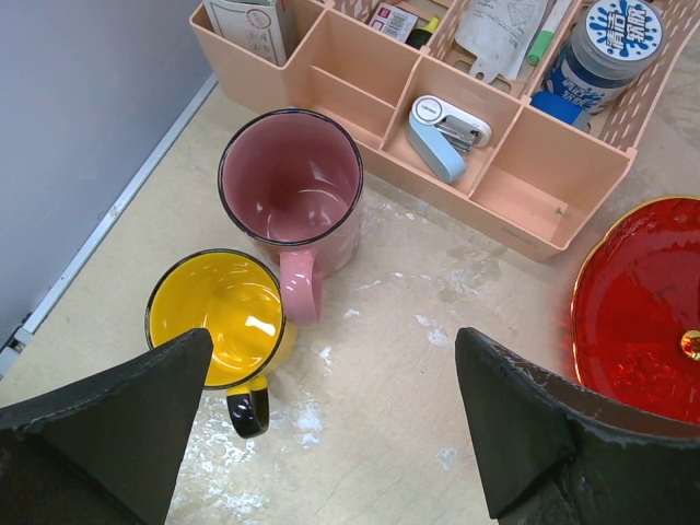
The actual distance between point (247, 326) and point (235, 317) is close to 1.2 cm.
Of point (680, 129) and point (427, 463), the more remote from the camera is point (680, 129).
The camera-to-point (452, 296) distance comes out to 35.5 cm.
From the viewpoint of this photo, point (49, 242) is 37.2 cm away.
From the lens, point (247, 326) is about 34.1 cm away.
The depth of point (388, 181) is 37.3 cm.
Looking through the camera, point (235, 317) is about 34.2 cm away.
